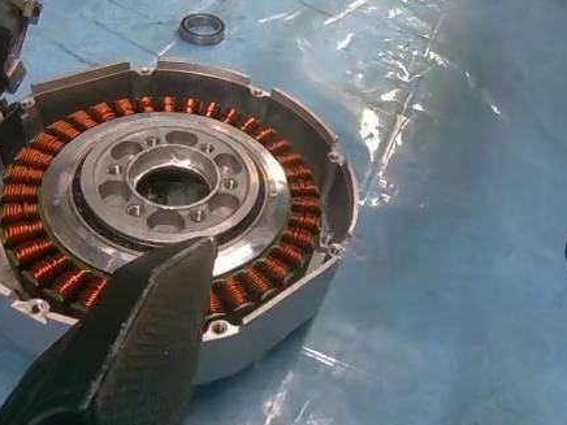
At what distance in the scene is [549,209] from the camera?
8.62 inches

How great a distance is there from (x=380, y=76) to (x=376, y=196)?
89 millimetres

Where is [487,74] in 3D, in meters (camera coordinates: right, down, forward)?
(0.118, -0.080, 0.289)

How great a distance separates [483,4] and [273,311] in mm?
327

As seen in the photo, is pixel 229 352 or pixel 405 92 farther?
pixel 405 92

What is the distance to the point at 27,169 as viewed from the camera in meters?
0.131

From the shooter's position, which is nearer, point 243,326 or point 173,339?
point 173,339

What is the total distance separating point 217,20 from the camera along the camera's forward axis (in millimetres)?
271

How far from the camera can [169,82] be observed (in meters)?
0.160

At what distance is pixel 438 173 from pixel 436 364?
0.307ft

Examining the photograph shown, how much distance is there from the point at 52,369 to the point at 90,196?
0.070 metres

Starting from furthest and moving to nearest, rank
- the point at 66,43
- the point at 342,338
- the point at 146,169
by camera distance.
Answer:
the point at 66,43 → the point at 342,338 → the point at 146,169

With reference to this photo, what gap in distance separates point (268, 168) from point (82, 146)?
0.158 feet

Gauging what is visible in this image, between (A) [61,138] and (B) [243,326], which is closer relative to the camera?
(B) [243,326]

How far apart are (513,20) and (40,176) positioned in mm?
336

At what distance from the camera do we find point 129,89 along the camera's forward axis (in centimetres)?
15.8

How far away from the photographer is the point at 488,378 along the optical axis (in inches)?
6.22

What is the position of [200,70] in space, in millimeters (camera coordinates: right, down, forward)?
(-25, -43, 159)

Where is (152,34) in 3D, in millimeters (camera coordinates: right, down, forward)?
(-63, -87, 256)

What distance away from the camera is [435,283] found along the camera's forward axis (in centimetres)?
18.1

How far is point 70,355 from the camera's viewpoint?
0.216 feet

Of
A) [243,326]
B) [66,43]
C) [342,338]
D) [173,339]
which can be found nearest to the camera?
[173,339]

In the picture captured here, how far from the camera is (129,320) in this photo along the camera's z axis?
70 mm
